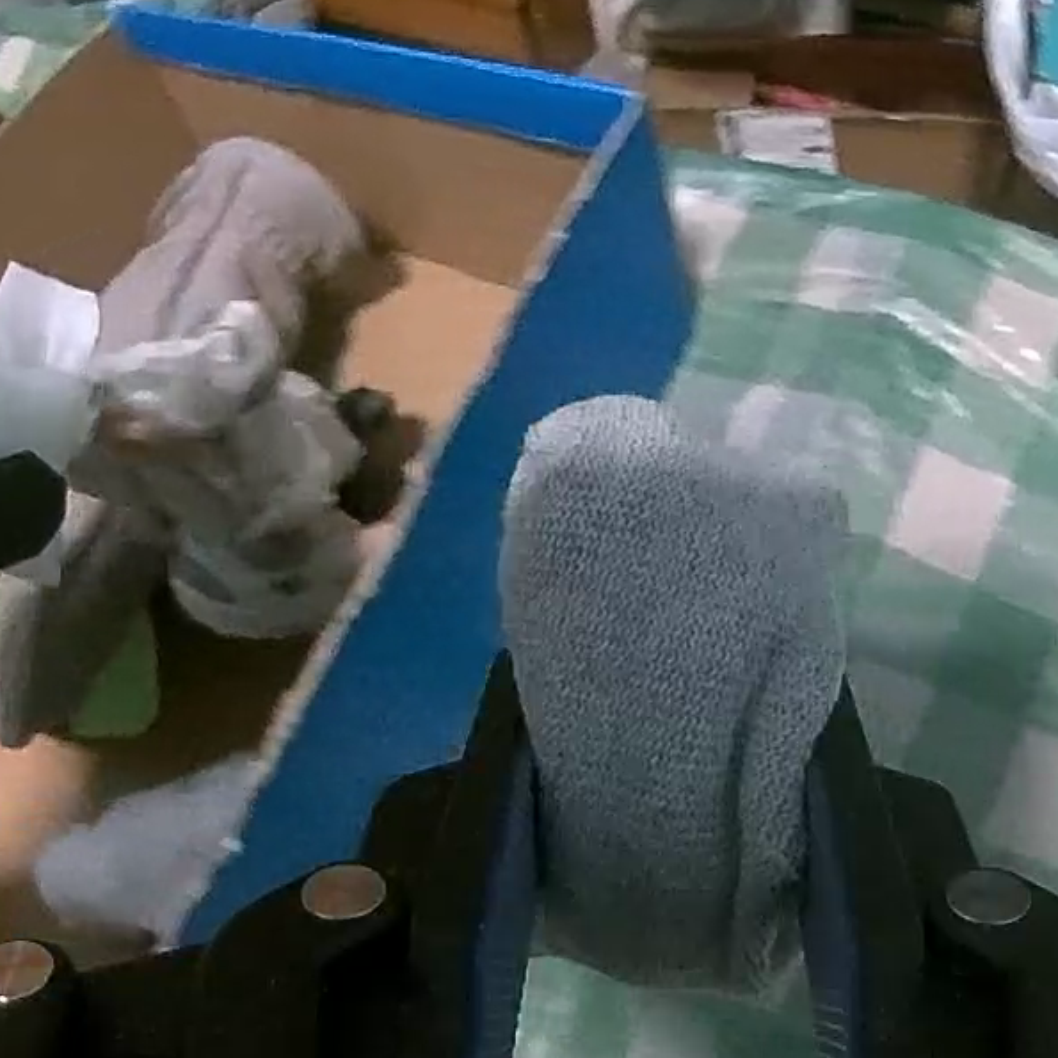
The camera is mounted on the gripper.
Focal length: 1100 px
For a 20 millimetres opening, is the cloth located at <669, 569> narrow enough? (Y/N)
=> N.
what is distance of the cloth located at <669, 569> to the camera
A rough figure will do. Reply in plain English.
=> It's 104 millimetres away.
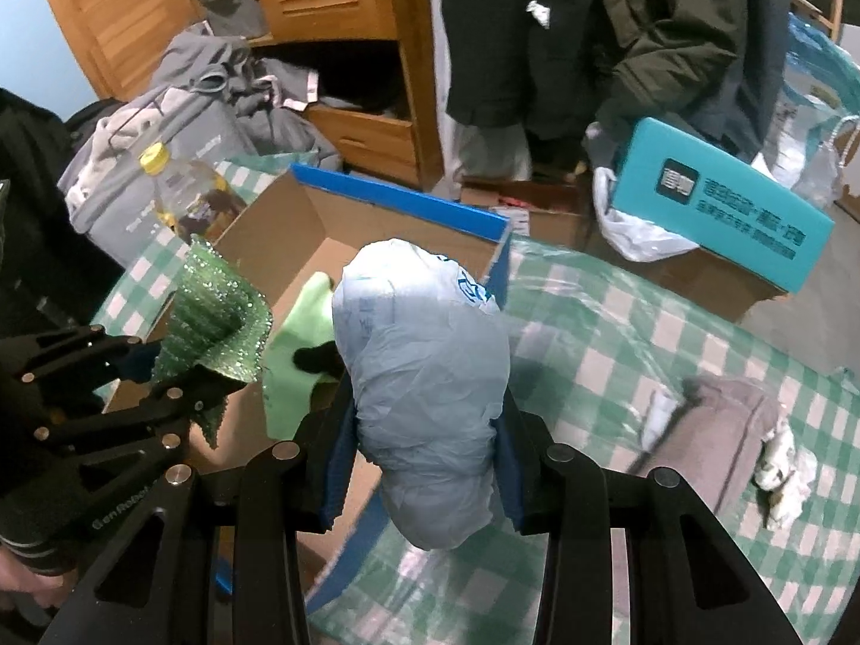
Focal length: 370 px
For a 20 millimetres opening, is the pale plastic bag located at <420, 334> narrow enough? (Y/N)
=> N.
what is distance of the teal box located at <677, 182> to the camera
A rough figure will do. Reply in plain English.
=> It's 365 millimetres away.
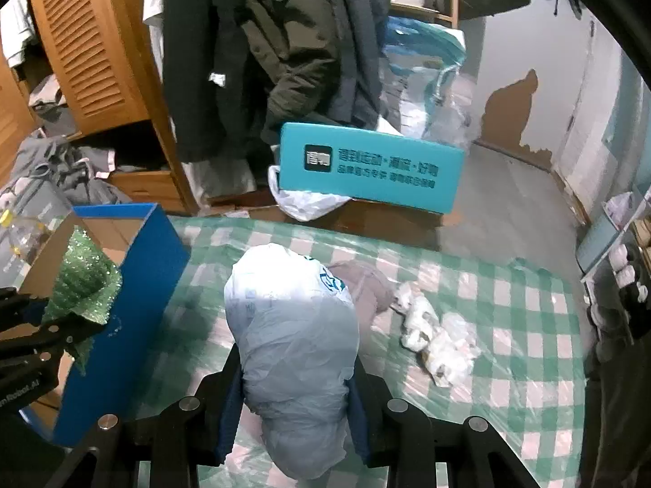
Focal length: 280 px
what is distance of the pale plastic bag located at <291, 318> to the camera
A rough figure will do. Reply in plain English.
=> It's 93 millimetres away.
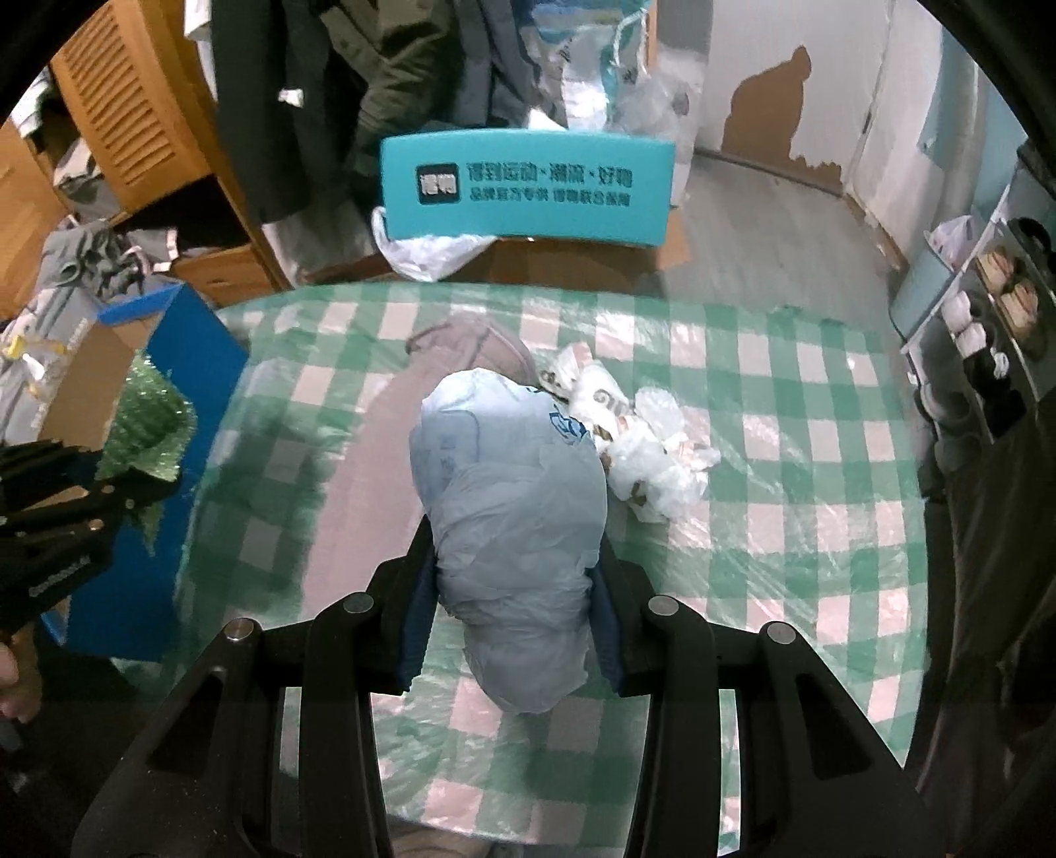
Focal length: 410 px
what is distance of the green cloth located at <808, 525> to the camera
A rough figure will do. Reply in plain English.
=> It's 230 millimetres away.
